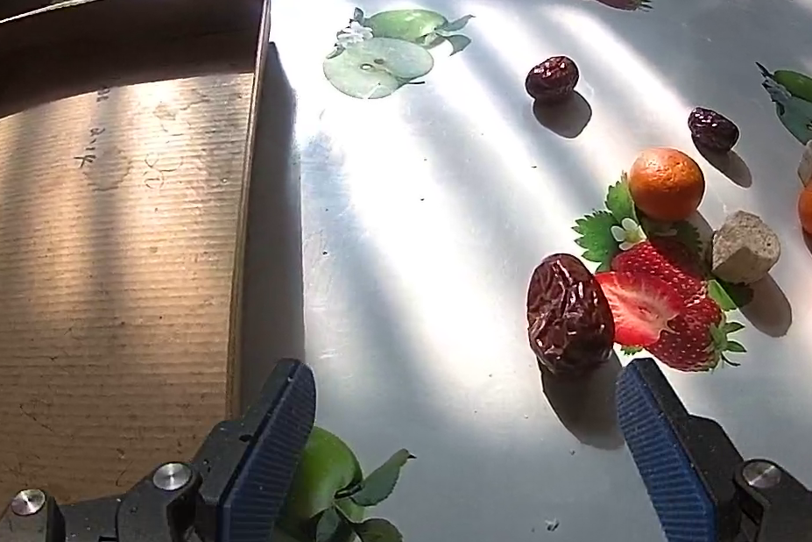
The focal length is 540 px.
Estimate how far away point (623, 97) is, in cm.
27.5
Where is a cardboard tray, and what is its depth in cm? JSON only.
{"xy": [59, 247], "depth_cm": 18.8}
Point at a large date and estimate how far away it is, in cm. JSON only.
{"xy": [568, 313], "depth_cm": 16.7}
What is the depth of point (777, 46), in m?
0.336
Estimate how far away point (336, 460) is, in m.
0.155
